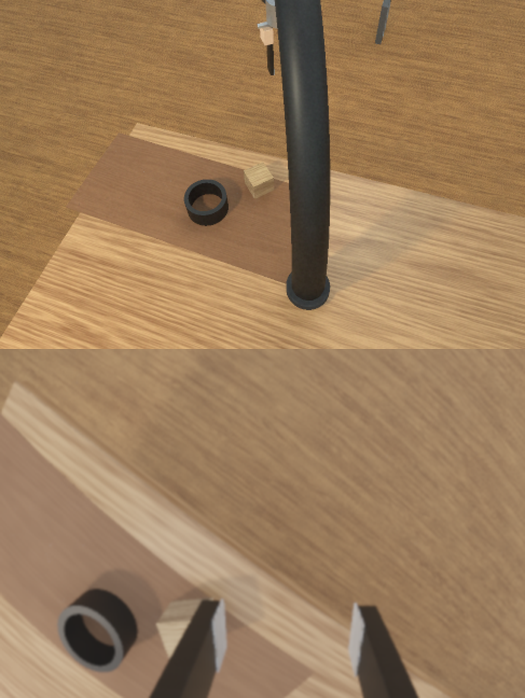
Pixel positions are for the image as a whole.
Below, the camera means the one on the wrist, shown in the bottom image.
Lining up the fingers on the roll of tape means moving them 27.4 cm left and 16.1 cm down.
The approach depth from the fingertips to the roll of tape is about 21.1 cm.
